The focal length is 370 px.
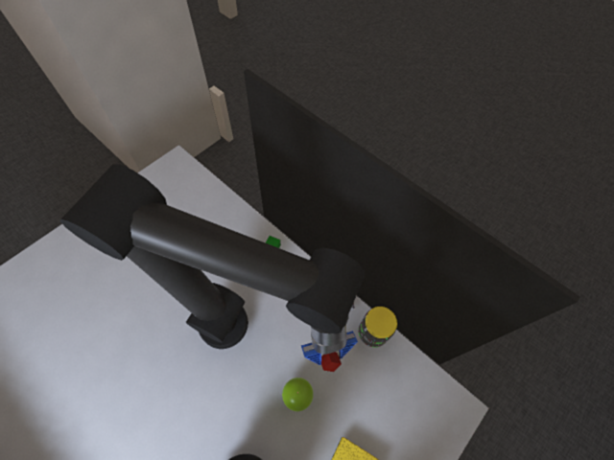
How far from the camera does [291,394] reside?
0.868 m

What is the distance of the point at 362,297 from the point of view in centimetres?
199.6

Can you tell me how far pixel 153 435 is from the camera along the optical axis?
0.878 m

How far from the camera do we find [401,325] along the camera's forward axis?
1.868 meters

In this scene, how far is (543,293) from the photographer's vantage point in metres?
1.019

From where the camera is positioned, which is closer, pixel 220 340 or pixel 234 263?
pixel 234 263

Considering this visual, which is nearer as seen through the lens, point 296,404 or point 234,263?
point 234,263

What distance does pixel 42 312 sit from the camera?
1.010m

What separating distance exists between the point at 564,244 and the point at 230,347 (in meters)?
2.157

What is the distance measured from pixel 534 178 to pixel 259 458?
8.024ft

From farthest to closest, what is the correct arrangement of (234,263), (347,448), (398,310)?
(398,310)
(347,448)
(234,263)

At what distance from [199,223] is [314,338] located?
30.6 cm

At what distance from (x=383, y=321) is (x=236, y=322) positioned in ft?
1.263

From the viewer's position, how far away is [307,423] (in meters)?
0.901

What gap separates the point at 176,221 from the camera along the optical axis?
551mm

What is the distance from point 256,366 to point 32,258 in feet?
2.453

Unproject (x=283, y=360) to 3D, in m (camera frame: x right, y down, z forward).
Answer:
(-0.062, 0.347, 0.969)

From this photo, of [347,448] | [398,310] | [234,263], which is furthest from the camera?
[398,310]

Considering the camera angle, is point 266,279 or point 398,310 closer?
point 266,279

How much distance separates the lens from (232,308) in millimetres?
881

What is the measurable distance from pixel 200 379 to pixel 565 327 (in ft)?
6.419

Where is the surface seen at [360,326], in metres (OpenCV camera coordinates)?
(0.143, 0.258, 0.981)

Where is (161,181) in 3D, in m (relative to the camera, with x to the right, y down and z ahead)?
(-0.490, -0.163, 1.234)
